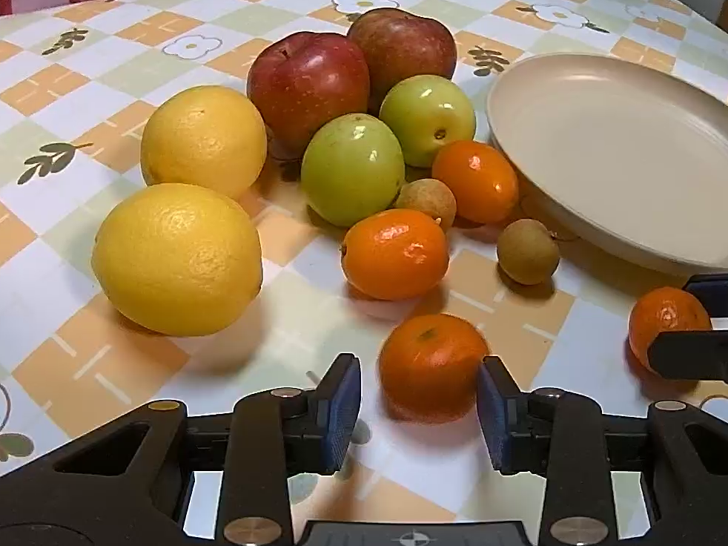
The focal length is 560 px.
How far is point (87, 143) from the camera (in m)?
0.275
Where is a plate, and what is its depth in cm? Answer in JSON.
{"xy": [646, 166], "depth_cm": 30.7}
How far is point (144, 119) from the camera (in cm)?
29.6
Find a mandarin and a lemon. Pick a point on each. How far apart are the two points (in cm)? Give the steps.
Mandarin: pixel (428, 360), depth: about 15.3 cm
Lemon: pixel (176, 253), depth: about 16.9 cm
Offset across the image: about 8.6 cm
Depth offset = 16.9 - 15.3 = 1.6 cm
Total distance = sqrt(offset across the image^2 + depth offset^2) = sqrt(8.6^2 + 1.6^2) = 8.7 cm
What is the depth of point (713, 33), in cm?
53.0
